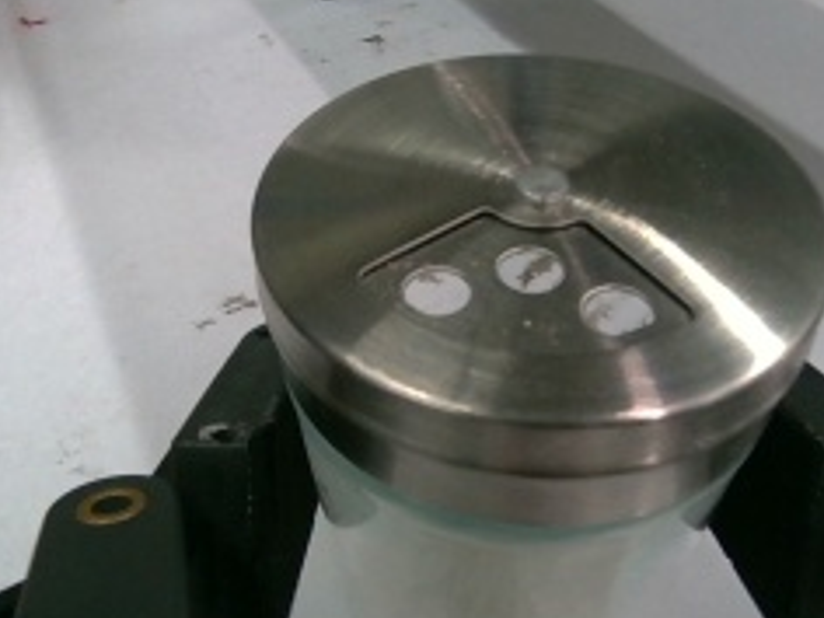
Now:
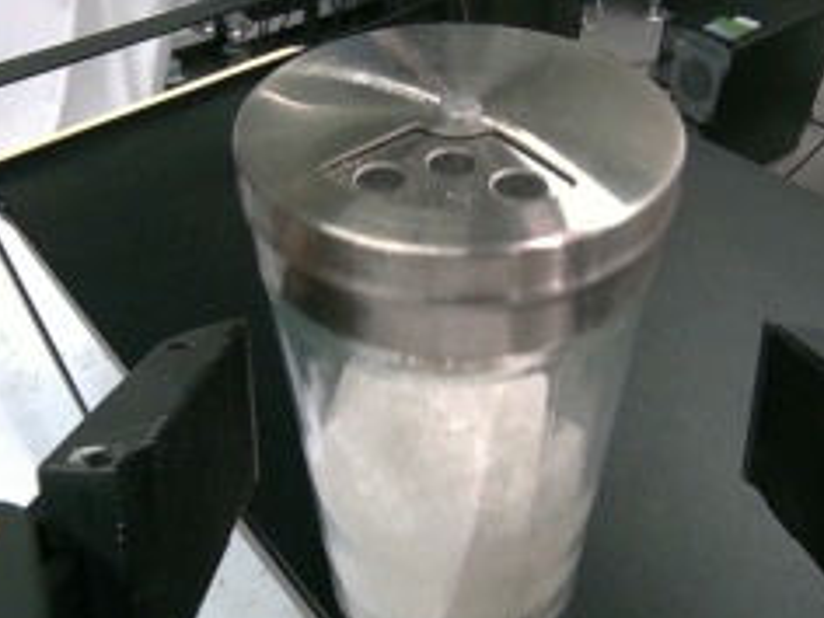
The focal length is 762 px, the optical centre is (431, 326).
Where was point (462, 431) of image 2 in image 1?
moved
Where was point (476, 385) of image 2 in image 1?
moved
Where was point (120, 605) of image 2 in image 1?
on the gripper
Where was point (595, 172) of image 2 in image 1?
moved
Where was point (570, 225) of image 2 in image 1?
moved
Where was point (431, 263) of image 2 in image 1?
moved
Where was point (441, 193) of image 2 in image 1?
moved
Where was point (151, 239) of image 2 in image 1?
out of view
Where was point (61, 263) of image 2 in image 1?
out of view
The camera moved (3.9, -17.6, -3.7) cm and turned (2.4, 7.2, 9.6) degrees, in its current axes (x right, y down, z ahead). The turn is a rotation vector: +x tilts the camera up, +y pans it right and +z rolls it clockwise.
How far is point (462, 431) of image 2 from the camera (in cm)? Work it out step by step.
In image 1: it moved, so can't triangulate
Depth by eye ≈ 8.6 cm
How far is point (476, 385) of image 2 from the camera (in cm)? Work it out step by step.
In image 1: it moved, so can't triangulate
Depth by eye ≈ 7.9 cm
